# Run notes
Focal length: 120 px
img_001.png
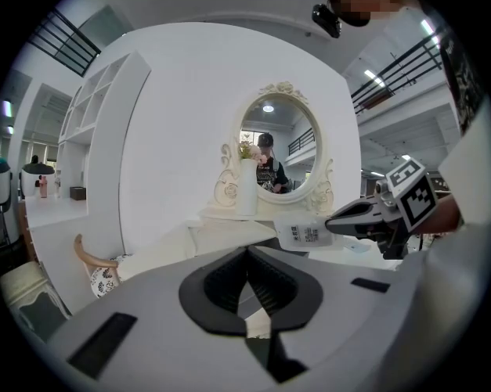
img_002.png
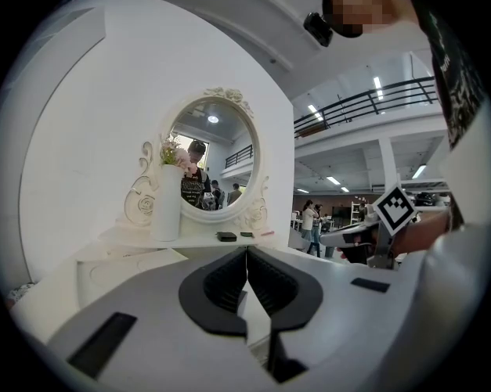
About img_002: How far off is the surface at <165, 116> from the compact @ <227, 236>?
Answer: 21.0 inches
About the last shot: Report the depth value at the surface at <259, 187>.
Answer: 24.8 inches
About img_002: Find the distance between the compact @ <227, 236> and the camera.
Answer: 16.7 inches
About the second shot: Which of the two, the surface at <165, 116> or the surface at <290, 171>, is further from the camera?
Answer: the surface at <290, 171>
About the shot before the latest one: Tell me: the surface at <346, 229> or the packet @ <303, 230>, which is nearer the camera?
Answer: the surface at <346, 229>
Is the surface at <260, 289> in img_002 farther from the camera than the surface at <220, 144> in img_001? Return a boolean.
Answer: false
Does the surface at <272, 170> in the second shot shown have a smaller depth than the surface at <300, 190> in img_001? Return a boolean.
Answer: false
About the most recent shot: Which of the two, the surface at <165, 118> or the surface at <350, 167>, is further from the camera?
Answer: the surface at <350, 167>
